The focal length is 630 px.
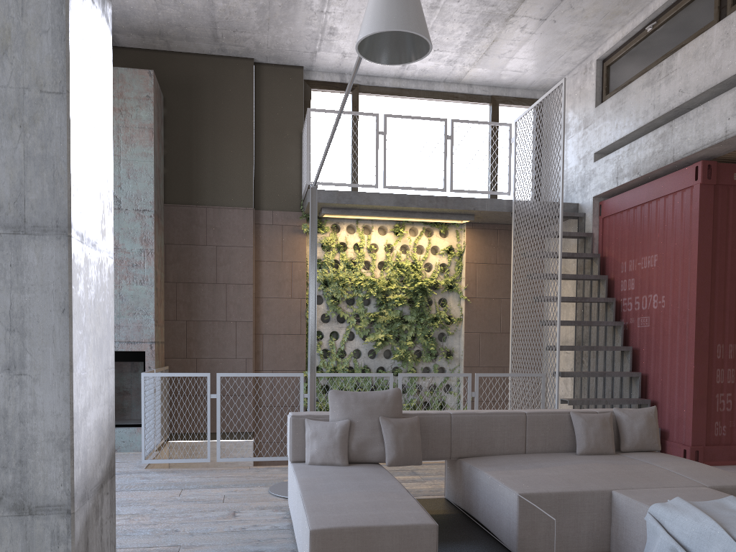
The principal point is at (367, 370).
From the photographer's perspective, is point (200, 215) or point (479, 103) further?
point (479, 103)

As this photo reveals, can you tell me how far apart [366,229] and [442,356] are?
2174 mm

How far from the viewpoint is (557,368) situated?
23.0 ft

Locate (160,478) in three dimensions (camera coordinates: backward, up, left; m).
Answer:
(-6.14, -1.05, 2.02)

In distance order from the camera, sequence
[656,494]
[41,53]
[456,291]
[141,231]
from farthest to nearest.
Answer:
1. [456,291]
2. [141,231]
3. [656,494]
4. [41,53]

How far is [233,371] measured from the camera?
28.0 ft

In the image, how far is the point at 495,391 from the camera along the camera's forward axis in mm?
9284

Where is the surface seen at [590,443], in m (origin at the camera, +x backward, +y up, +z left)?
(-4.92, -0.57, -1.74)

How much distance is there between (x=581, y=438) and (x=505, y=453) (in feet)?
1.98

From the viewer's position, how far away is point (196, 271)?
27.5 ft

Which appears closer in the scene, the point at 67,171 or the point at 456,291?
the point at 67,171

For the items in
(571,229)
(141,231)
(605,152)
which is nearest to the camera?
(141,231)

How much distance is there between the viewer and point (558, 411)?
16.6ft

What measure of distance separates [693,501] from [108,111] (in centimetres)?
348

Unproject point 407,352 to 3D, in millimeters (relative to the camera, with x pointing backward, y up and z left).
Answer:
(-9104, 266, -566)

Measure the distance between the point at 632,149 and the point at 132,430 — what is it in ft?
22.1

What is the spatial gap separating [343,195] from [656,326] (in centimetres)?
403

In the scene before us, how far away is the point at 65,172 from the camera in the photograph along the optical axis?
162 centimetres

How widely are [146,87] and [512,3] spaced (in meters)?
4.30

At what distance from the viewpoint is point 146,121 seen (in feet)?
24.4

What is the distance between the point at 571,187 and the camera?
8706 millimetres

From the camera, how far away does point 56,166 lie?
1620 millimetres

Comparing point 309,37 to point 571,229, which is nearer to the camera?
point 309,37
